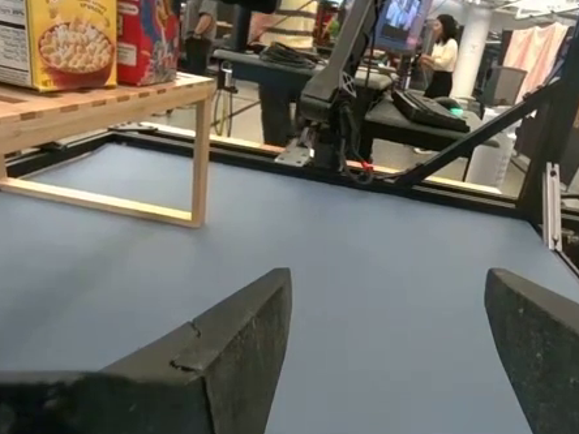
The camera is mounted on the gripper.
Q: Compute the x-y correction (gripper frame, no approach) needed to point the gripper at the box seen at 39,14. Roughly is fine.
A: 0.18 m to the left, 0.08 m up
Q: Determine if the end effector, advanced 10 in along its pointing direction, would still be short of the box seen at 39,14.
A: no
